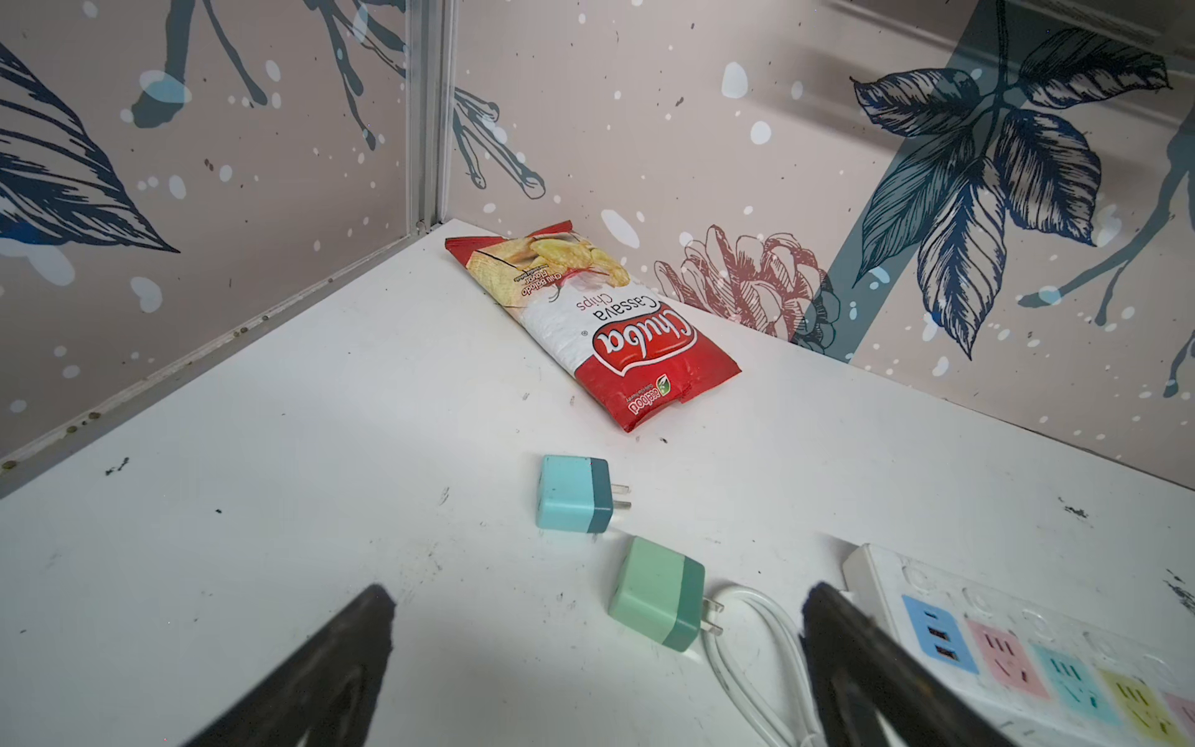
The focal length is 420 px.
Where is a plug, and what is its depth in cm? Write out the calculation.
Pixel: (579, 504)
Edge pixels: (538, 491), (612, 497)
Span in pixels = sqrt((612 - 538)^2 + (497 - 491)^2) = 74 px
Actual span ≈ 4.6 cm
Depth = focal length * actual span / span in pixels = 420 * 4.6 / 74 = 26.1 cm
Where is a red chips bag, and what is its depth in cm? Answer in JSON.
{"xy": [641, 359], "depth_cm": 37.5}
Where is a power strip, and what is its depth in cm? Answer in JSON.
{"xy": [1068, 686], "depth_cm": 24.6}
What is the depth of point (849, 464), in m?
0.399
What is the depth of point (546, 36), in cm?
48.9
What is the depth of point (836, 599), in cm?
8.4
